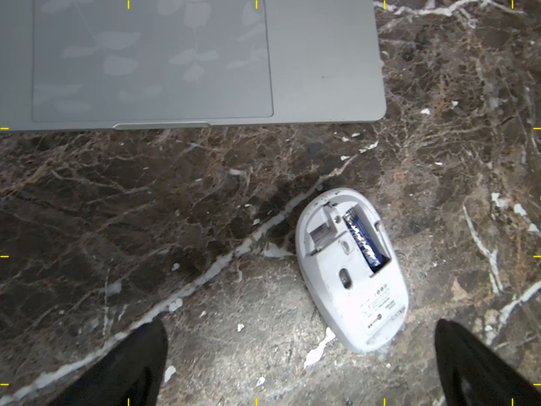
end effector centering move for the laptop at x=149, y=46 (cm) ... left 9, up 8
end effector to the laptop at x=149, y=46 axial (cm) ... 13
